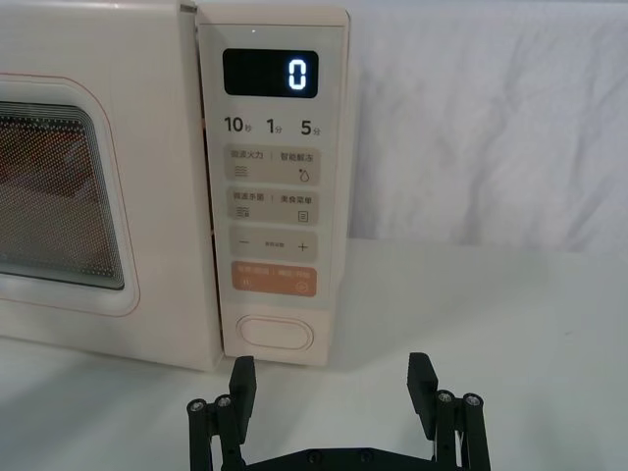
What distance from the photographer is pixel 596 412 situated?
0.922 feet

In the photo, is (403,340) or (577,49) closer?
(403,340)

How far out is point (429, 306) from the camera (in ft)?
1.290

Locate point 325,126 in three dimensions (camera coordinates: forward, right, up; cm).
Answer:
(21.7, 0.7, 6.3)

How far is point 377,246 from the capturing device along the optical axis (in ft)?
1.675

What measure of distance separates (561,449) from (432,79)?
1.433 feet

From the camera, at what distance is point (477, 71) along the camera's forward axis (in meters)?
0.502

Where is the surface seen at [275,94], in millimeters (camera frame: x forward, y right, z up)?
(213, -21, 79)

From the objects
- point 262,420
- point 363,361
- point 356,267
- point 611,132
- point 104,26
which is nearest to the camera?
point 104,26

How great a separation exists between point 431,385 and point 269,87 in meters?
0.168

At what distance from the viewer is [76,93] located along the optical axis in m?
0.229

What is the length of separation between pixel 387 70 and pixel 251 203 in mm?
367

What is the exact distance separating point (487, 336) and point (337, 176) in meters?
0.231

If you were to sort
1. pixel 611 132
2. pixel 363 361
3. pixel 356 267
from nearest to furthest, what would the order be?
1. pixel 363 361
2. pixel 356 267
3. pixel 611 132

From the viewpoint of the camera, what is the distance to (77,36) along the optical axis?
0.702 ft

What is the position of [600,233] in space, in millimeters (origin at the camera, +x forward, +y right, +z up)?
(564, 423, 7)

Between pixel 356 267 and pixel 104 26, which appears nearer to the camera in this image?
pixel 104 26

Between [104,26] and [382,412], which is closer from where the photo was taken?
[104,26]

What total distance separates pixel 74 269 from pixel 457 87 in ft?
1.607

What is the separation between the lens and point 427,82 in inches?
20.29

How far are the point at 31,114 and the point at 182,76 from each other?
0.342 ft

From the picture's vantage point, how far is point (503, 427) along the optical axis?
0.876ft

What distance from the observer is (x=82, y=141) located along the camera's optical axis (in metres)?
0.240
